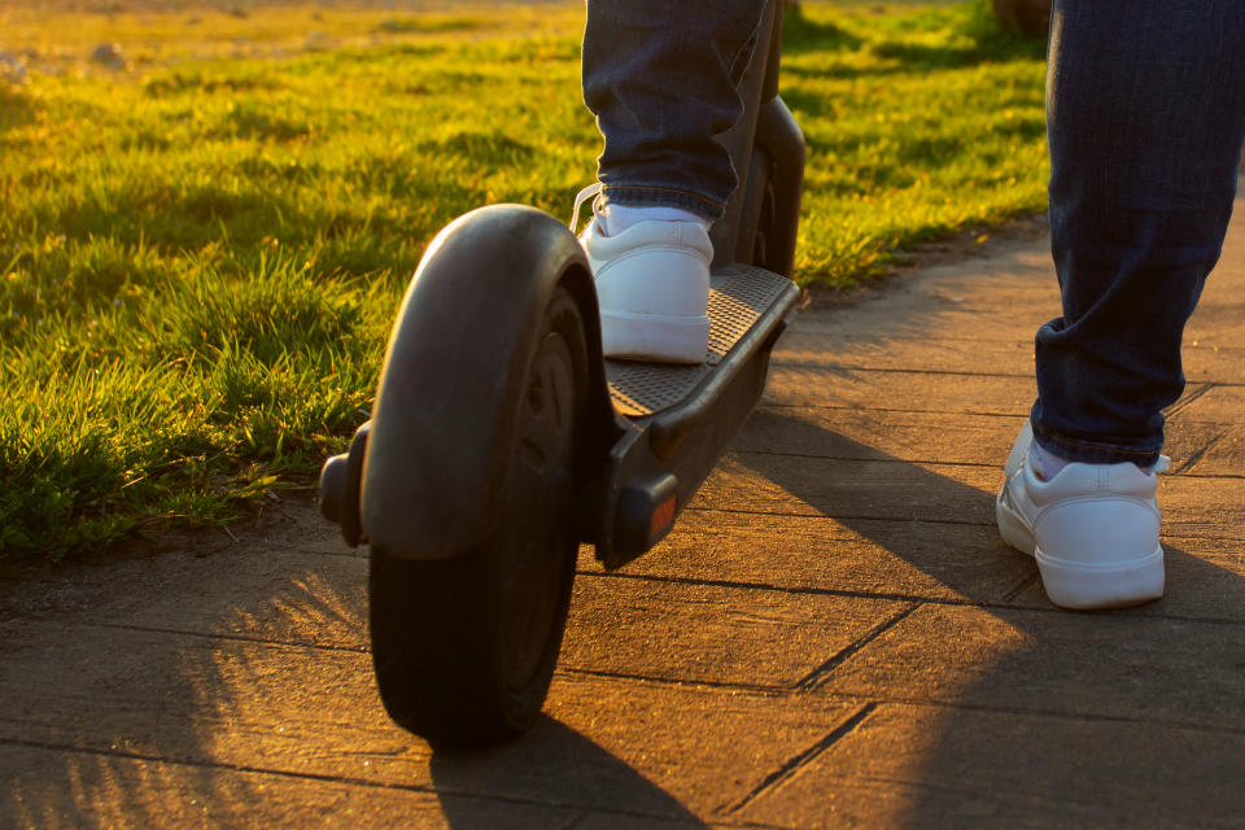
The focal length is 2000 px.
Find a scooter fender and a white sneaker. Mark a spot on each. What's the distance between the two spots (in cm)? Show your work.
Scooter fender: pixel (463, 379), depth ≈ 101.4 cm
White sneaker: pixel (1086, 528), depth ≈ 126.6 cm
Offset across the image ≈ 38.5 cm
Depth offset = 126.6 − 101.4 = 25.2 cm
Distance = √(offset across the image² + depth offset²) = √(38.5² + 25.2²) = 46.0 cm
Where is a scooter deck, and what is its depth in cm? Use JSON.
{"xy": [725, 335], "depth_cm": 137.8}
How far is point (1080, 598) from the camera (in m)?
1.251
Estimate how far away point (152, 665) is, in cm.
119.9
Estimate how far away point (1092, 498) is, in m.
1.273
